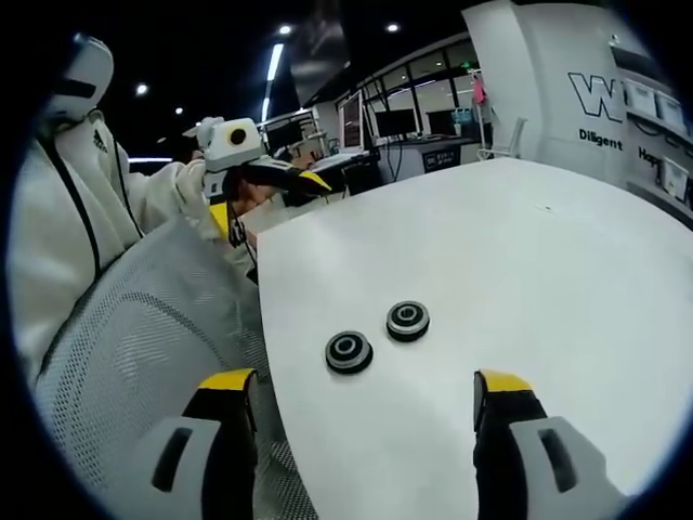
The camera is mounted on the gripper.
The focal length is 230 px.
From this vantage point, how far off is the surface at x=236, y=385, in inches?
around 3.5 inches

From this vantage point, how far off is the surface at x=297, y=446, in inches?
around 5.5 inches

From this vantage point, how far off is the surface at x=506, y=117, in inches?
around 63.1 inches

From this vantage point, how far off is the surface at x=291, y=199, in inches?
around 148.3 inches

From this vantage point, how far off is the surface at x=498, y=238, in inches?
around 12.6 inches

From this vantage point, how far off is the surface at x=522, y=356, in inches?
around 6.2 inches

